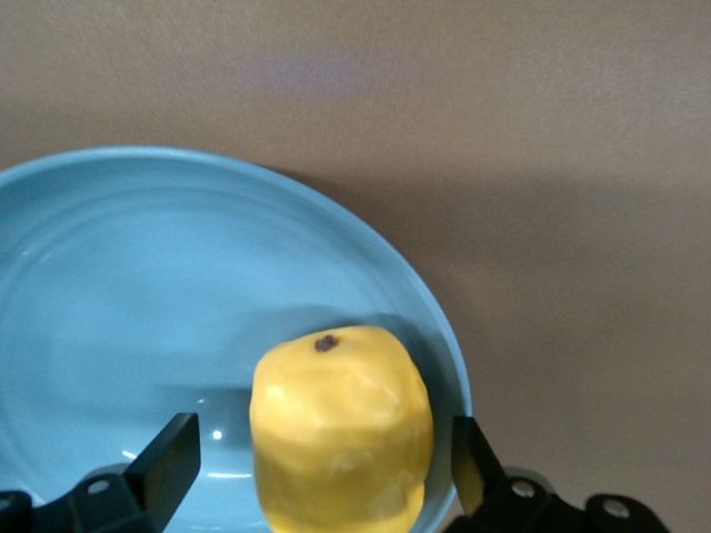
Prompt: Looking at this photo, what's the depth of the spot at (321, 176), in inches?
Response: Close to 5.7 in.

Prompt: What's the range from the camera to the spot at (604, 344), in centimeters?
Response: Approximately 16.6 cm.

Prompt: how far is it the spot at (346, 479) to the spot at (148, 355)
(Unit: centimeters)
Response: That's roughly 8.6 cm.

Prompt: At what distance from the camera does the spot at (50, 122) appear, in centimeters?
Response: I'd estimate 13.6 cm.

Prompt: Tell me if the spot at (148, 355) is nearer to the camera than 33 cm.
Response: Yes

